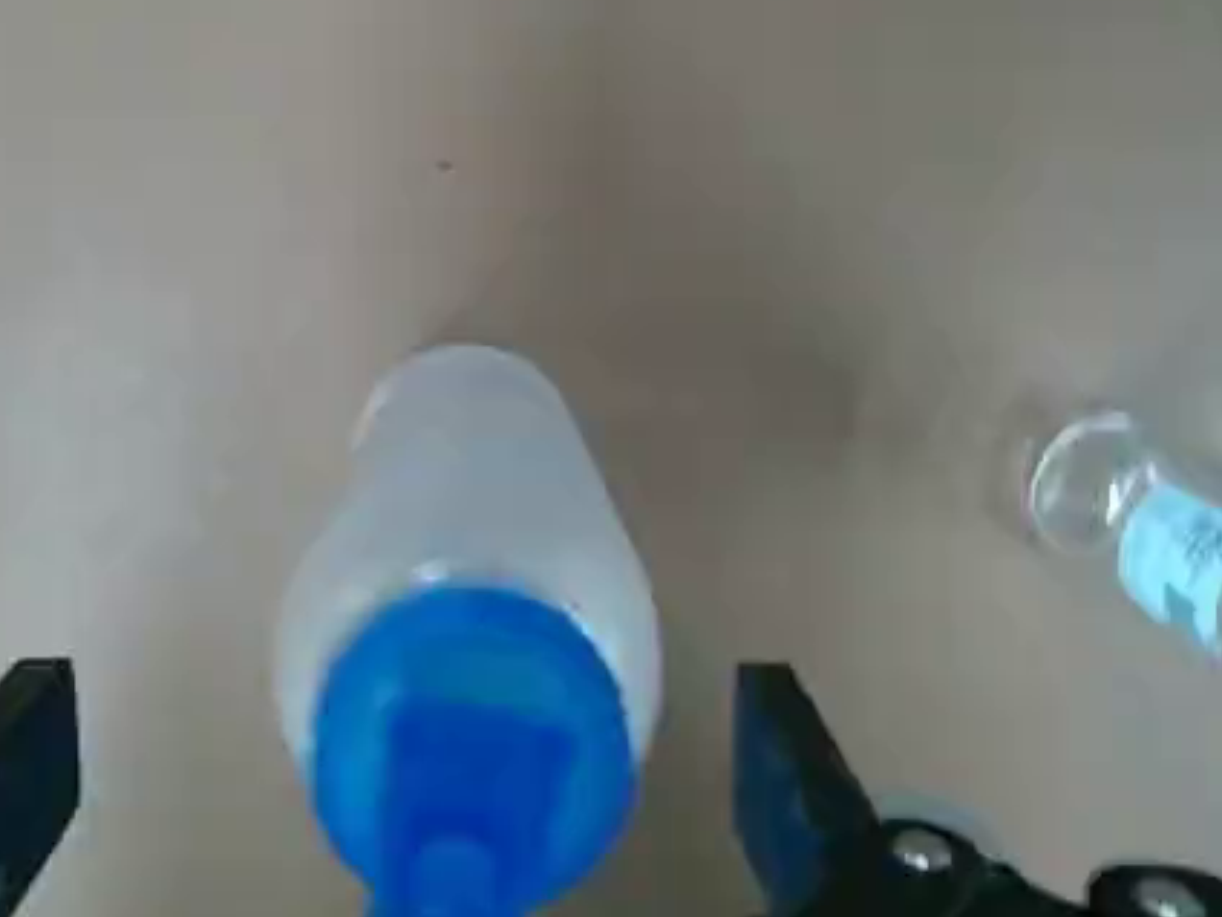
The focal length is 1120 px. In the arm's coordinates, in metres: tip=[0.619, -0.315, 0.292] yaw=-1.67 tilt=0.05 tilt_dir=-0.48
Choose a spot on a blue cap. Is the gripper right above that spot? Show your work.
Blue cap: pixel (468, 765)
Where the gripper would land: (417, 638)
Error right in the picture ≈ 0.007 m
Error up in the picture ≈ -0.011 m
Picture right, in the arm's axes = (cos(yaw), sin(yaw)) = (cos(-1.67), sin(-1.67)) = (-0.099, -0.995)
Picture up, in the arm's axes = (-sin(yaw), cos(yaw)) = (0.995, -0.099)
Move = error right × picture right + error up × picture up = 0.007 × (-0.099, -0.995) + (-0.011) × (0.995, -0.099) = (-0.012, -0.006) m
New position = tip + move = (0.619, -0.315) + (-0.012, -0.006) = (0.607, -0.321) m
Distance to move = √((-0.012)² + (-0.006)²) = 0.013 m
Lined up (within 0.02 m)? 0.013 < 0.02, so yes
